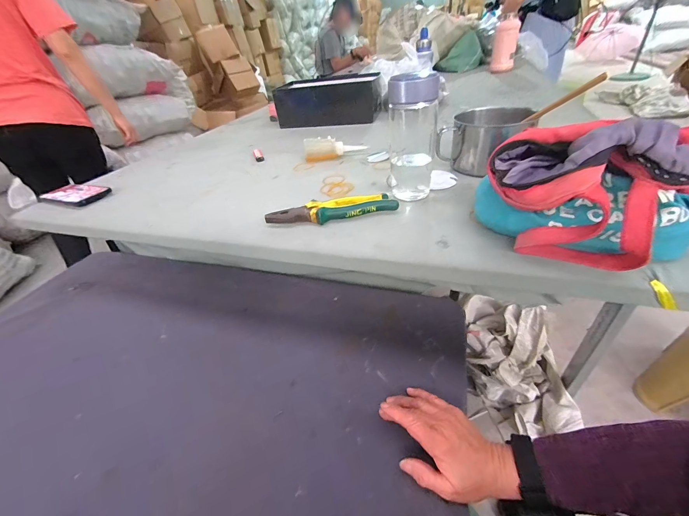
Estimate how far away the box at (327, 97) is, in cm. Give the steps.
Edges: (273, 103), (381, 96)
True span parallel to the image plane ~ 34.9 cm
Span in the image = sqrt((381 - 273)**2 + (103 - 96)**2) = 108 px
Focal length ~ 290 px
Depth = focal length * true span / span in the image = 290 * 34.9 / 108 = 93.7 cm
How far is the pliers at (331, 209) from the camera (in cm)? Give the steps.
Edges: (264, 218), (399, 203)
True span parallel to the image plane ~ 21.5 cm
Span in the image = sqrt((399 - 264)**2 + (218 - 203)**2) = 136 px
Depth = focal length * true span / span in the image = 290 * 21.5 / 136 = 45.8 cm
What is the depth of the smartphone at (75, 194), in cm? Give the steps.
Edges: (40, 196), (107, 195)
True span parallel to the image plane ~ 14.9 cm
Span in the image = sqrt((107 - 40)**2 + (196 - 195)**2) = 67 px
Depth = focal length * true span / span in the image = 290 * 14.9 / 67 = 64.5 cm
